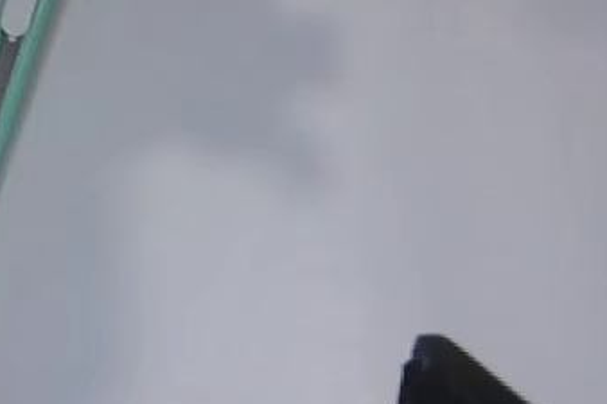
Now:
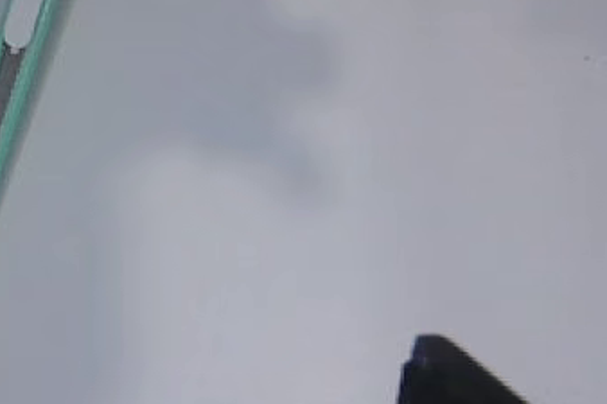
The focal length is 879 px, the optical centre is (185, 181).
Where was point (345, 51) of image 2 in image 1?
[343, 39]
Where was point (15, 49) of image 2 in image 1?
[12, 37]
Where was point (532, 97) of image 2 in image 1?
[530, 86]
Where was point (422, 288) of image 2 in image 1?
[420, 276]
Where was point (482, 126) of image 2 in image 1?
[480, 115]
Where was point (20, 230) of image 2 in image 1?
[18, 219]
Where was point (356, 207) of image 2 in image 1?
[354, 196]
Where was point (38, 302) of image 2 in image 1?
[36, 291]
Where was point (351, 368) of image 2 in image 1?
[348, 357]
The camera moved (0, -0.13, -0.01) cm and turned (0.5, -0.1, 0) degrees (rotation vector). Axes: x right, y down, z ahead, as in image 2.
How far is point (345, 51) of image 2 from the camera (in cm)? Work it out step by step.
Match in image 1: (343, 39)
Lens distortion: small
With the camera's turn undone = (343, 39) rotated by (-0.5, 0.1, 0) degrees = (344, 47)
Disparity in y = 47 - 51 = -4 px, too small to triangulate
Depth by eye ~ 28.8 cm
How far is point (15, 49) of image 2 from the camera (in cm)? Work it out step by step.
Match in image 1: (12, 37)
Lens distortion: small
With the camera's turn undone = (12, 37) rotated by (-0.5, 0.1, 0) degrees = (14, 45)
Disparity in y = 45 - 49 = -4 px, too small to triangulate
Depth by eye ~ 28.1 cm
